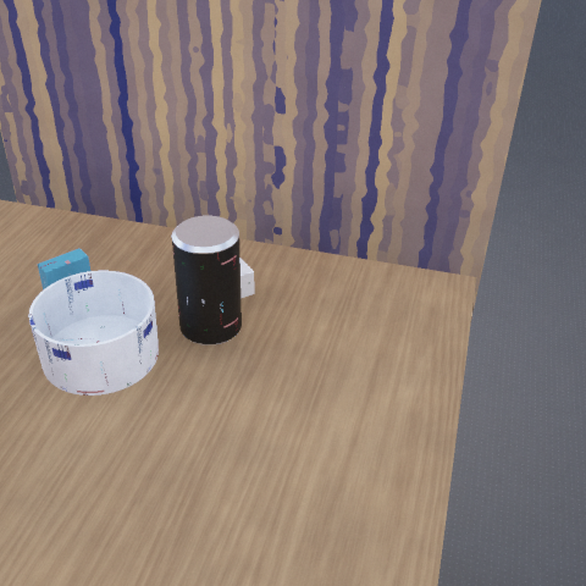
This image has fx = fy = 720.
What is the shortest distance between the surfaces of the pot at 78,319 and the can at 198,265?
approx. 0.026 meters

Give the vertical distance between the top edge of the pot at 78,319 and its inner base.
approx. 0.056 meters

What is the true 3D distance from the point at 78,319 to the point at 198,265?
approx. 0.170 meters

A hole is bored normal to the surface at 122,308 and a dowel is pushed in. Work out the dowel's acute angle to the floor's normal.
approx. 89 degrees

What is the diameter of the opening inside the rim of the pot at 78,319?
approx. 0.115 meters

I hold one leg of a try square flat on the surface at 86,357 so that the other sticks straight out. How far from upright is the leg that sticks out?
approx. 89 degrees

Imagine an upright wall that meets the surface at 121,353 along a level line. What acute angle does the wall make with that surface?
approx. 1 degree

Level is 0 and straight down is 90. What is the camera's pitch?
approx. 37 degrees

